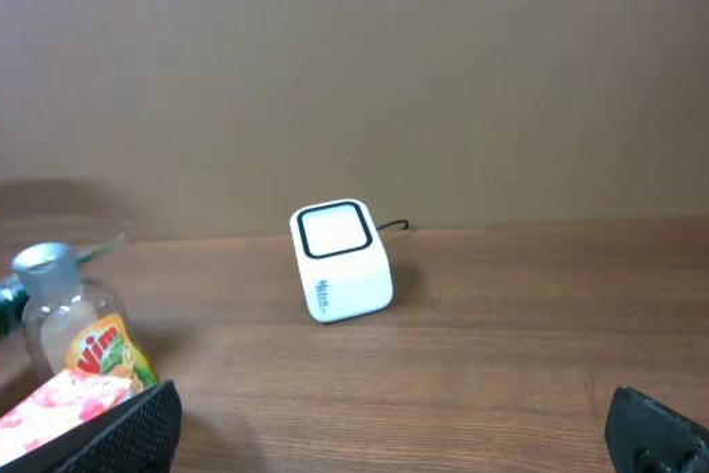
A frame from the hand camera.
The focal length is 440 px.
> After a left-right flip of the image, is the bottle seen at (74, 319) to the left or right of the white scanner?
right
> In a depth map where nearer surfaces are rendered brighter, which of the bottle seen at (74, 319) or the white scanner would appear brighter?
the bottle
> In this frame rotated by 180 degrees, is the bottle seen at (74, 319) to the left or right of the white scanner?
right
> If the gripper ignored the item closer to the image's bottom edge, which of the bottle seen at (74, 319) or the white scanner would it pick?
the white scanner
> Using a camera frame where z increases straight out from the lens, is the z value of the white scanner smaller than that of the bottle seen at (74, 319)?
no
